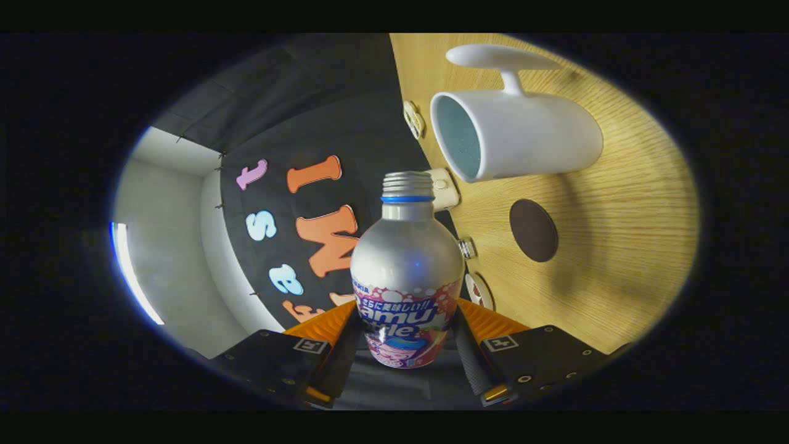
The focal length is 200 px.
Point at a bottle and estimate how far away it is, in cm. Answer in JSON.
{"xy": [407, 259], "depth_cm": 9.4}
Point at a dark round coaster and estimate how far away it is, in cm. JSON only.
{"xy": [532, 227], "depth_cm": 21.1}
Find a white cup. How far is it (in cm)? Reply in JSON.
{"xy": [510, 131], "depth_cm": 8.0}
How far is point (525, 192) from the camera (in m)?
0.202
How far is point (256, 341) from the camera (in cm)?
6.4
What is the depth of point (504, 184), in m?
0.243
